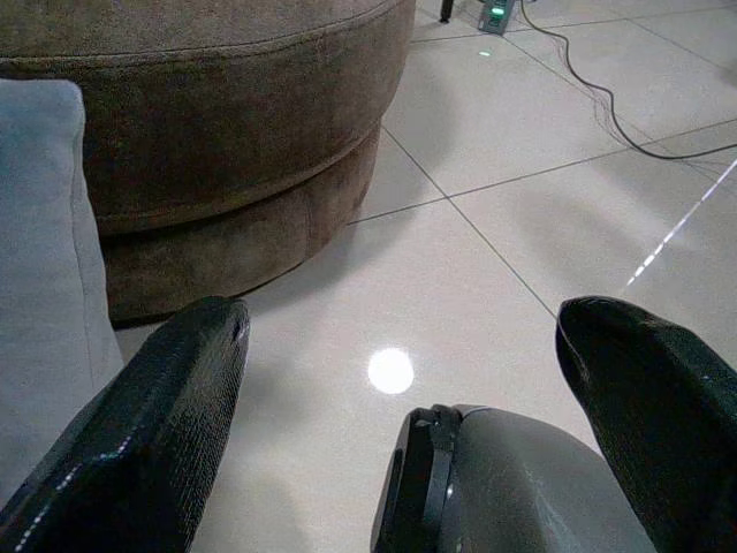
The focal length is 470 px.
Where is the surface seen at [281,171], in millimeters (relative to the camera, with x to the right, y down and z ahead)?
(-84, -100, 463)

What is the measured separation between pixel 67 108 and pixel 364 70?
0.999ft

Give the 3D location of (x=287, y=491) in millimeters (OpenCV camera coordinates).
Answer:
(-81, 222, 480)

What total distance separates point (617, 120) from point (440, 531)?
3.779 ft

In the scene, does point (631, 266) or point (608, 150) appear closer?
point (631, 266)

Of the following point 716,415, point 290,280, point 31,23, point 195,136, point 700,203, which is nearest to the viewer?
point 716,415

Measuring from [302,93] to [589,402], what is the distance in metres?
0.381

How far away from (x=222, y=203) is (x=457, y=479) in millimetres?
347

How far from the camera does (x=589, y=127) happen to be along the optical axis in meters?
1.058

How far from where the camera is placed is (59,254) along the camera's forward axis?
0.241 m

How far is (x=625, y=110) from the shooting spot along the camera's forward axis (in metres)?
1.130

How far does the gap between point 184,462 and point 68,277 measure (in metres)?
0.228

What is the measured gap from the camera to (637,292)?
735 mm

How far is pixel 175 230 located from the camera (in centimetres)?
46.4

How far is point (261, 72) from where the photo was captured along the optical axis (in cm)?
37.2

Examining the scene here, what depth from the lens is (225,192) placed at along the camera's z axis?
1.442 ft

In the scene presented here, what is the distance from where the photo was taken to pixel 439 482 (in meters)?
0.195

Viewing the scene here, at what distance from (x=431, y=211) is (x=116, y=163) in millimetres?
536

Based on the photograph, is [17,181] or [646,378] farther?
[17,181]

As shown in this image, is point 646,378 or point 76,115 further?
point 76,115

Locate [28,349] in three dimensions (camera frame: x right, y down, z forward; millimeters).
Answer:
(-183, 41, 255)

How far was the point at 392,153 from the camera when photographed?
0.906m

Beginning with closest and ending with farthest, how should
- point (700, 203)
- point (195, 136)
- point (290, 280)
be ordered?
point (195, 136) < point (290, 280) < point (700, 203)
